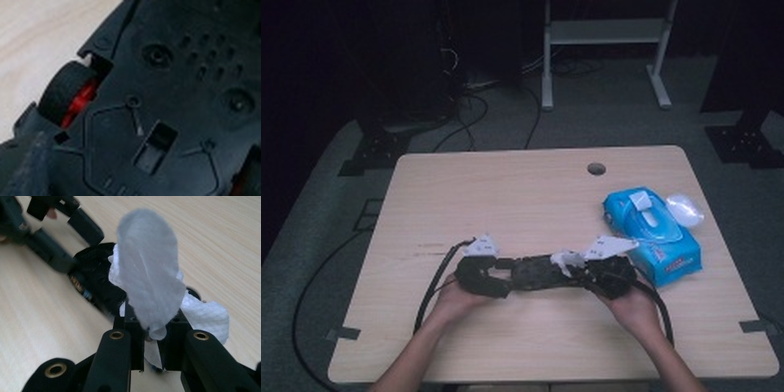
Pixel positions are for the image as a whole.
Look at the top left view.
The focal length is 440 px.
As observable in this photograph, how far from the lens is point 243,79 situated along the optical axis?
109 mm

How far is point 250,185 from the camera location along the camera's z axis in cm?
9.5

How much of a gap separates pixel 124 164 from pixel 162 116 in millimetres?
15

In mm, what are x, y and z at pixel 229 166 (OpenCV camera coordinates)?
(22, 16, 99)

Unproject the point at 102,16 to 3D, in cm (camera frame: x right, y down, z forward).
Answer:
(-1.2, -3.3, 18.6)

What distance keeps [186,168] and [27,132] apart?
0.038 meters

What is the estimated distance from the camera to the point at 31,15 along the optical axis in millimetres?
178

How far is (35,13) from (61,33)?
0.049 feet

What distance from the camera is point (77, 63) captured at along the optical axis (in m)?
0.108

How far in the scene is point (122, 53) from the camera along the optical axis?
0.355ft

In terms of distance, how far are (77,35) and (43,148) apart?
0.095 m

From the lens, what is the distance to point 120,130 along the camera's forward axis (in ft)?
0.327

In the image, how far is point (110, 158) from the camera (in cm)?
9.7

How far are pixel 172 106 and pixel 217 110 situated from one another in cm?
1.1

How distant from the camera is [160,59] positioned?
0.109 m

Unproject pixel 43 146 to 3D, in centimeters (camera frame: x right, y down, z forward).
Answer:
(-1.8, 1.0, 8.8)

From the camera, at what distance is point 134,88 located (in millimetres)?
104
